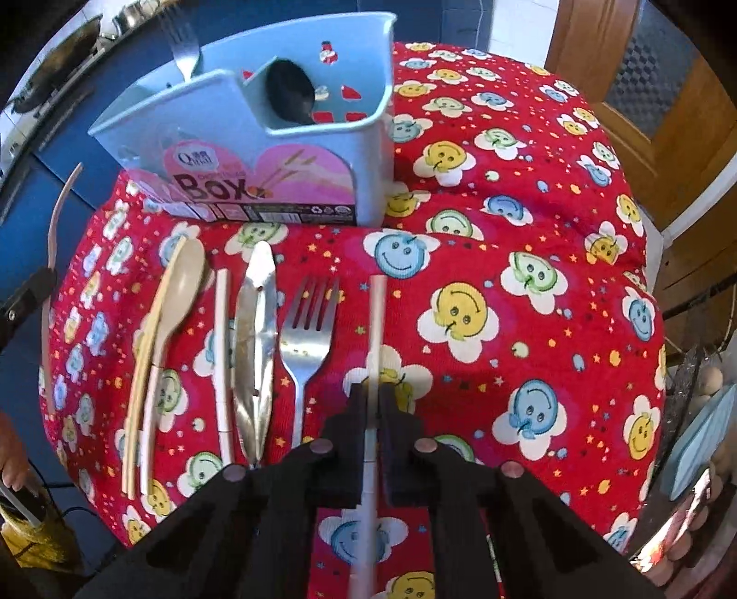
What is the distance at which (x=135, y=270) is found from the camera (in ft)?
0.554

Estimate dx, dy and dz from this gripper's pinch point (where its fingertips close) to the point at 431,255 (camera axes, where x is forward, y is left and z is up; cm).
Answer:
(1.2, -3.1, 6.9)

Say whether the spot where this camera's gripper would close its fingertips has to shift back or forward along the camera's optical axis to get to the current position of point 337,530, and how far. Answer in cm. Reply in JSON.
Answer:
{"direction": "back", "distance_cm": 2.2}

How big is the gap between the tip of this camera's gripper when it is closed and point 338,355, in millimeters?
25

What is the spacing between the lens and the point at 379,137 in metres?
0.106

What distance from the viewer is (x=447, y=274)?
13.7 centimetres

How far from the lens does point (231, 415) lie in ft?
0.415

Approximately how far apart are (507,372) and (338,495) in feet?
0.313

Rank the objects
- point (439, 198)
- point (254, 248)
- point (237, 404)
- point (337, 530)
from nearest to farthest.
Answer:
point (337, 530) → point (237, 404) → point (254, 248) → point (439, 198)

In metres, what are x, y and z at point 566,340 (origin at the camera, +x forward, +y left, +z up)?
(0.122, -0.103, -0.011)

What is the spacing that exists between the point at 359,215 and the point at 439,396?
10.5cm

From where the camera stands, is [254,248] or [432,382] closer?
[432,382]

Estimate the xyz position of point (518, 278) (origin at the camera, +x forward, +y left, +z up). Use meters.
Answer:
(0.132, -0.078, 0.021)

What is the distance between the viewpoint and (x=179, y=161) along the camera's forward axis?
4.34 inches

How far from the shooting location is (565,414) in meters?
0.111

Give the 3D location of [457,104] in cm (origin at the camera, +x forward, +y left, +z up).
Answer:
(18.0, -7.5, 18.3)

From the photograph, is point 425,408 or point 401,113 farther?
point 401,113

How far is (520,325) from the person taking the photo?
0.127 m

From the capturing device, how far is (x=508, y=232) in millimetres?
154

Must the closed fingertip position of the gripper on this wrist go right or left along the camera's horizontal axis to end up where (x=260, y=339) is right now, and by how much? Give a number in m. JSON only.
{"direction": "left", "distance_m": 0.056}

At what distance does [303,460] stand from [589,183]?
250 mm

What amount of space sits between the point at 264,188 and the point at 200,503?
14.4 centimetres

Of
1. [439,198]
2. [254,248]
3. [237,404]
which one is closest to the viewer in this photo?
[237,404]

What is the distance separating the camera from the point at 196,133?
0.297ft

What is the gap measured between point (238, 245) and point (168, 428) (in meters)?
0.122

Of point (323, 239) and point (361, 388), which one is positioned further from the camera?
point (323, 239)

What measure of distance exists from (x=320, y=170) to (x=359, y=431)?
11.2 centimetres
